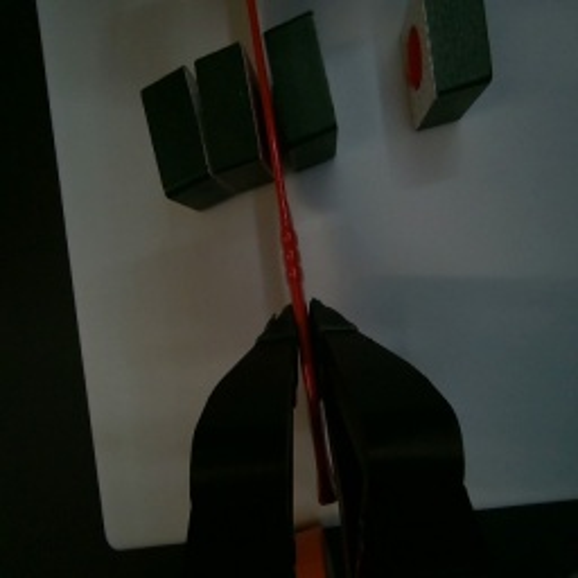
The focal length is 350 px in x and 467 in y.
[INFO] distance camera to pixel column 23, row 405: 19.1 centimeters.
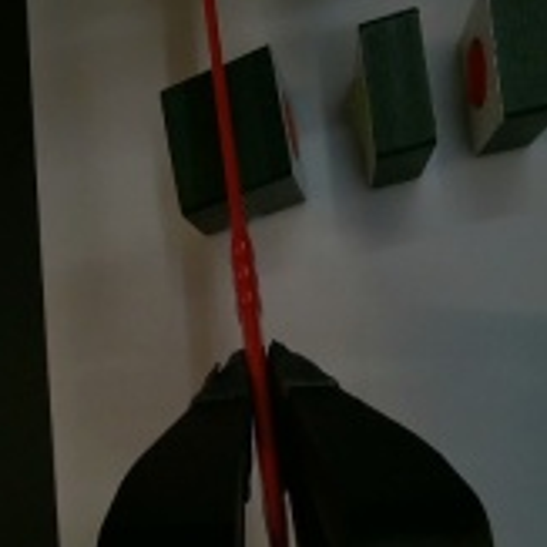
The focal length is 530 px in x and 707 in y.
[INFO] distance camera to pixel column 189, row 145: 18.7 centimeters.
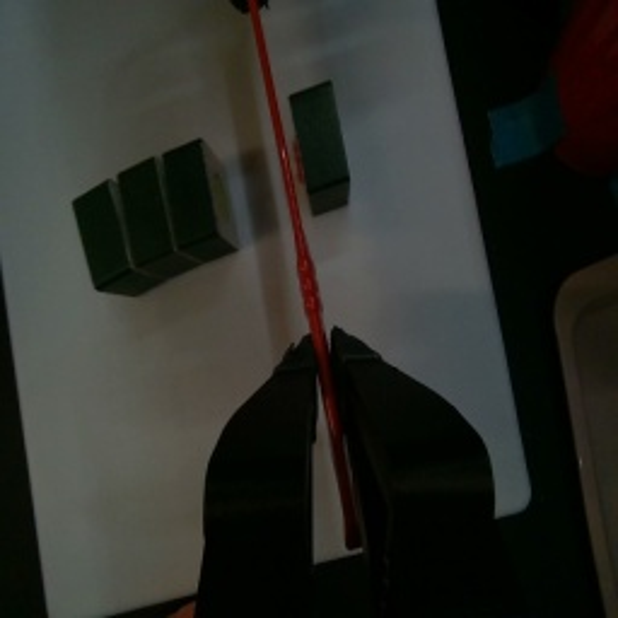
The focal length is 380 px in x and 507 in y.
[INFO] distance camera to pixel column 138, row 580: 20.4 centimeters.
